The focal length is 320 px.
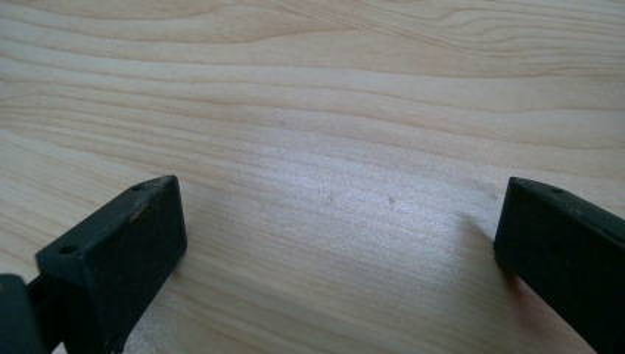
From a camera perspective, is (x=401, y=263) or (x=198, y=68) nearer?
(x=401, y=263)

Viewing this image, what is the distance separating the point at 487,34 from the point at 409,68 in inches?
1.55

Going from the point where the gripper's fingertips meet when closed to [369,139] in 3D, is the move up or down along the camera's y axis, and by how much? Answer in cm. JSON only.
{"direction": "up", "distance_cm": 2.1}

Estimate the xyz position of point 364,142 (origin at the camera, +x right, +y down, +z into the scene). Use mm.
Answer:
(18, -12, 110)

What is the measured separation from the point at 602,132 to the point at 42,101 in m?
0.203

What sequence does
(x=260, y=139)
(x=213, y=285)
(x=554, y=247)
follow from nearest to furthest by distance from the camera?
(x=554, y=247) → (x=213, y=285) → (x=260, y=139)

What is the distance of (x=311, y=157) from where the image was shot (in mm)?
107

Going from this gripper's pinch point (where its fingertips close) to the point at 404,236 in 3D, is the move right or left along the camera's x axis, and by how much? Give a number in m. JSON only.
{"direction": "right", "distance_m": 0.019}

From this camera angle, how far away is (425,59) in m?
0.126

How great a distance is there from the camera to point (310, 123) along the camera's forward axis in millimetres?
113

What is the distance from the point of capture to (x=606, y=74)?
12.2 cm

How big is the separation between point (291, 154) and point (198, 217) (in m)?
0.036

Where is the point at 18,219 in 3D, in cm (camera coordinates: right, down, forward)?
(-9.1, 1.3, 9.9)

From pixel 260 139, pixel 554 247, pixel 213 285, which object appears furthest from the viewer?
pixel 260 139

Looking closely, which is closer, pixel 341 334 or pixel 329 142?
pixel 341 334

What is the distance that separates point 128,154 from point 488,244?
0.390ft

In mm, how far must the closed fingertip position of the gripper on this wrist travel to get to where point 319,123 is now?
28

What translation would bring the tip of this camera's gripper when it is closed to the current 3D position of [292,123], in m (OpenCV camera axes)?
(-0.016, -0.028, 0.001)

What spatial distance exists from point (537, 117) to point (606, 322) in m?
0.078

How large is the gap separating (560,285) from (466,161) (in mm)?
48

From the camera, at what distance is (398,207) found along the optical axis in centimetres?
10.0

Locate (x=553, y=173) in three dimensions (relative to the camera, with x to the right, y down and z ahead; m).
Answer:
(0.080, -0.002, 0.105)

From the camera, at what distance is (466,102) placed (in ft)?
0.383

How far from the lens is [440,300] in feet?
0.290

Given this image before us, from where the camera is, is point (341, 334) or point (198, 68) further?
point (198, 68)

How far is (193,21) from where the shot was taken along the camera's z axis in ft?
0.442

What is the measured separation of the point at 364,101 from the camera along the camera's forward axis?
0.117 meters
